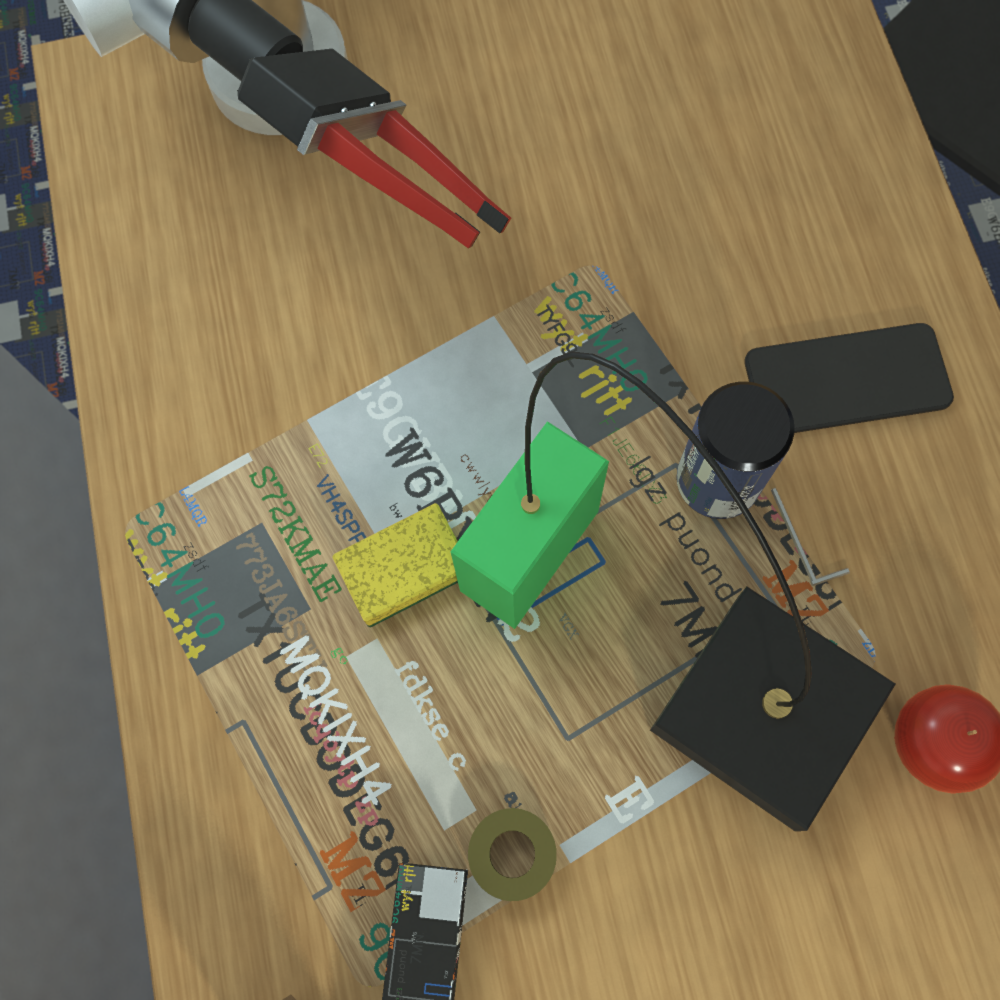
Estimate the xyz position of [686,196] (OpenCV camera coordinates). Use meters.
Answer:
(0.160, -0.260, 0.956)

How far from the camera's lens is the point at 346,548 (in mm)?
841

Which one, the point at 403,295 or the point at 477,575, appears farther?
the point at 403,295

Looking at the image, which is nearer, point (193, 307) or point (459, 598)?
point (459, 598)

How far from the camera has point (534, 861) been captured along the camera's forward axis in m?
0.78

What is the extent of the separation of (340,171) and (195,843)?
0.56 meters

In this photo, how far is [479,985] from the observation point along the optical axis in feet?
2.53

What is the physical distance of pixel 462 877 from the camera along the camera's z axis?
2.481 ft

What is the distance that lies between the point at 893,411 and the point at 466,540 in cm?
37.6

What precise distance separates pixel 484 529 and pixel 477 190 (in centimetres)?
22.0

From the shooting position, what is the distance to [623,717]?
2.703 feet

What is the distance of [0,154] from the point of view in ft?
6.76

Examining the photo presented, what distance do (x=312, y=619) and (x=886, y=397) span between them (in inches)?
19.06

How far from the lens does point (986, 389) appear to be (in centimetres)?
89.6

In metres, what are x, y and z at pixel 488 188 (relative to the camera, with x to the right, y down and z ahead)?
(-0.010, -0.269, 0.962)

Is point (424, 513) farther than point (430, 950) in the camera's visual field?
Yes

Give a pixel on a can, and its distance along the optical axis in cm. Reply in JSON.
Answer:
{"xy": [739, 445], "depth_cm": 75.7}

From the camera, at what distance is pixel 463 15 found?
1018 mm
